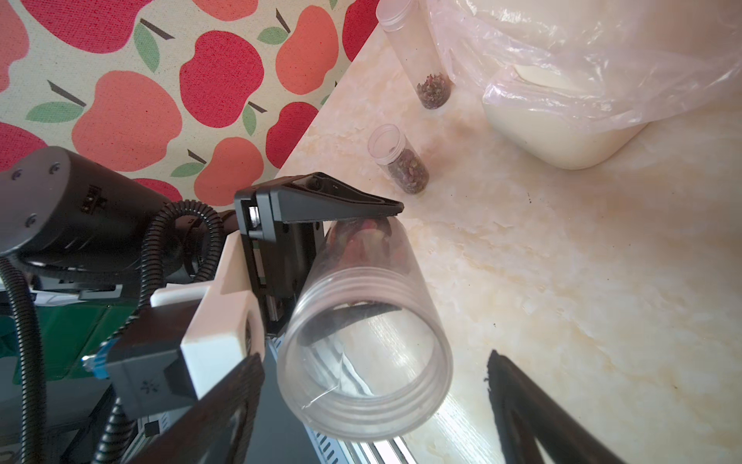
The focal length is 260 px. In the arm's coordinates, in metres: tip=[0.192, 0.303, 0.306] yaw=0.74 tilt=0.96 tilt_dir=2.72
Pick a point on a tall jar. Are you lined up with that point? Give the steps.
Tall jar: at (403, 23)
Where the gripper would land, going straight down: (388, 369)
Gap right in the image ≈ -0.026 m (measured parallel to the ground, though from here the point appears right of the landing spot)
Gap up in the image ≈ 0.368 m
Image right, in the arm's axes = (cos(yaw), sin(yaw)) = (cos(0.74), sin(0.74)) = (0.738, 0.674)
Image up, in the arm's axes = (-sin(yaw), cos(yaw)) = (-0.674, 0.738)
Move = gap right × image right + gap up × image up = -0.026 × (0.738, 0.674) + 0.368 × (-0.674, 0.738) = (-0.267, 0.254) m
Goal = tip + move = (0.192, 0.303) + (-0.267, 0.254) = (-0.075, 0.557) m
Length of the move = √((-0.267)² + 0.254²) = 0.369 m
Lined up (within 0.02 m)? 0.369 ≥ 0.02, so no
